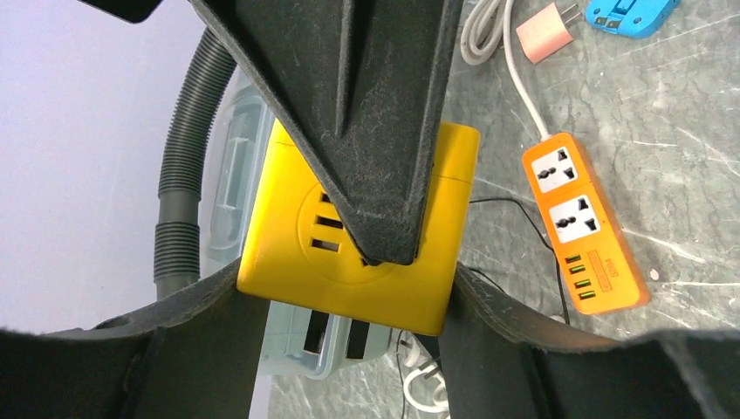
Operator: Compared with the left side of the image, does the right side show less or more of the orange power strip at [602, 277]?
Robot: more
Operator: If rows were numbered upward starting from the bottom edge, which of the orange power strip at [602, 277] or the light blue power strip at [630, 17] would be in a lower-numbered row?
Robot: the orange power strip
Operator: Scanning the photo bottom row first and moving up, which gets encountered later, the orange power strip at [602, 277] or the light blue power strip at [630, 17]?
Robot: the light blue power strip
